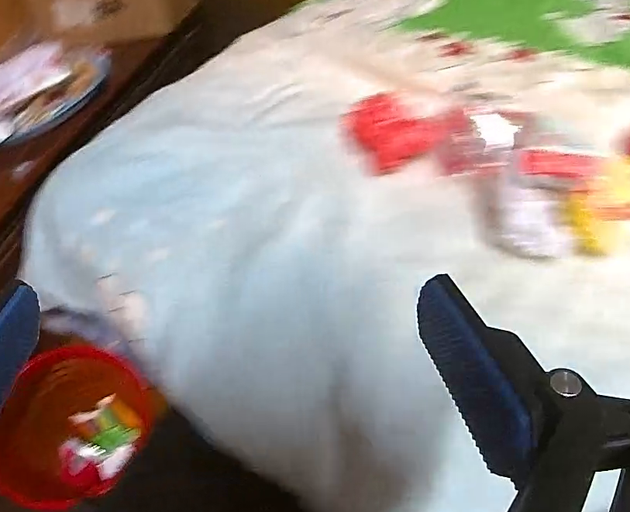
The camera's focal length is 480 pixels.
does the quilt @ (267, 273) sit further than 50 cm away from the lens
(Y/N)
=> N
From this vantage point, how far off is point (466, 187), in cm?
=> 31.7 cm
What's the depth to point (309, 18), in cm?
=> 53.6 cm
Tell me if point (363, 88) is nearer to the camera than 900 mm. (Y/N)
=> Y
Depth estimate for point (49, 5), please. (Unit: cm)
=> 88.7 cm
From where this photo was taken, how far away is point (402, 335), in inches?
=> 10.2 in
